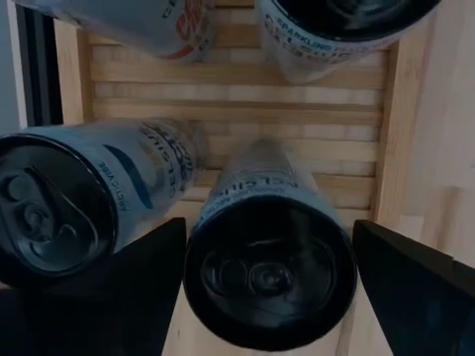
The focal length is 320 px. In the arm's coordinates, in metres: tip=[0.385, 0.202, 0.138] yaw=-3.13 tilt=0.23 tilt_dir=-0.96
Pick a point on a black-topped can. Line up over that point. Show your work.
Black-topped can: pixel (268, 269)
Where the gripper would land: (279, 236)
Gap right in the picture ≈ -0.003 m
Gap up in the picture ≈ -0.007 m
Picture right, in the arm's axes = (cos(yaw), sin(yaw)) = (cos(-3.13), sin(-3.13)) = (-1.000, -0.012)
Picture up, in the arm's axes = (-sin(yaw), cos(yaw)) = (0.012, -1.000)
Move = gap right × picture right + gap up × picture up = -0.003 × (-1.000, -0.012) + (-0.007) × (0.012, -1.000) = (0.003, 0.007) m
New position = tip + move = (0.385, 0.202) + (0.003, 0.007) = (0.388, 0.209) m
Length of the move = √(0.003² + 0.007²) = 0.008 m
Lined up already (within 0.02 m)? 0.008 < 0.02, so yes
